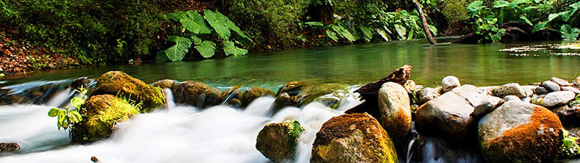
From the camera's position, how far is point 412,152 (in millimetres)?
2515

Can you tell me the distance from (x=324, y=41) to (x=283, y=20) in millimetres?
2812

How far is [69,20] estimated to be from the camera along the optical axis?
885cm

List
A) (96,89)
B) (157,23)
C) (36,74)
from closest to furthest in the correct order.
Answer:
(96,89) → (36,74) → (157,23)

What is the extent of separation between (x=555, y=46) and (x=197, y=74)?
7.59 m

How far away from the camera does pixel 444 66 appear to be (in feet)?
17.3

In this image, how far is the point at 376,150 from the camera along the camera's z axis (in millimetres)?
2230

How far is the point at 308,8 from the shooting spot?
15.3 metres

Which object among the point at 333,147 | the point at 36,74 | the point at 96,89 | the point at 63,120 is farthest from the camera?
the point at 36,74

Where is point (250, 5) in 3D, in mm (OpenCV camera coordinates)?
(-1203, -2317, 11584)

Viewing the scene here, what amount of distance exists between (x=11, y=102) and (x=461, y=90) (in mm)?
5344

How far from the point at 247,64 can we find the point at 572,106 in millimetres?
5721

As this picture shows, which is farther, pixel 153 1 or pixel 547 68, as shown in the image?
pixel 153 1

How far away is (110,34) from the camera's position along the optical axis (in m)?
9.46

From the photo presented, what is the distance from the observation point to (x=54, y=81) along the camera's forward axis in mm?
5612

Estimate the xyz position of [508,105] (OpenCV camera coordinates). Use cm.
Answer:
(137, 15, 236)

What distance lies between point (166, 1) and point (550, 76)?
10.5 m

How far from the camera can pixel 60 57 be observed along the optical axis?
849 cm

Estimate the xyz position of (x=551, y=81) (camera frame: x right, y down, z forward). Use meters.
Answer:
(1.95, 0.00, 2.82)

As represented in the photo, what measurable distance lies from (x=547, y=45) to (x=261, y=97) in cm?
778

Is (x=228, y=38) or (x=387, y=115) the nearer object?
(x=387, y=115)

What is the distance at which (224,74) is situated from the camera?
19.4 feet

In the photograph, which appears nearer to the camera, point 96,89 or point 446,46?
point 96,89
